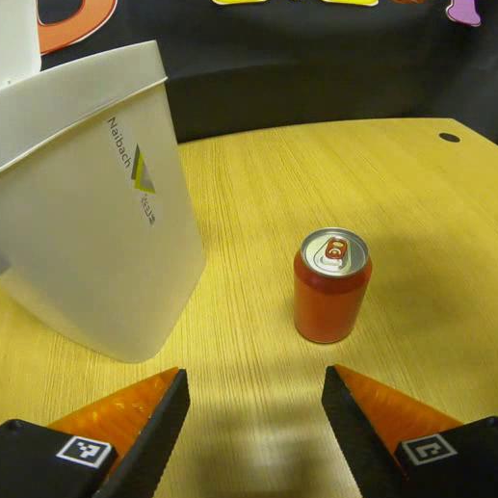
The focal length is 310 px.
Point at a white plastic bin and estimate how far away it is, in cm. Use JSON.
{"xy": [71, 233], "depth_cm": 16.1}
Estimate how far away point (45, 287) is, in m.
0.159
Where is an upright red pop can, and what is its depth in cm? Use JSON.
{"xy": [331, 286], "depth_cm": 21.1}
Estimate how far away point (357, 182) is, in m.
0.470
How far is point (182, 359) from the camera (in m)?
0.275
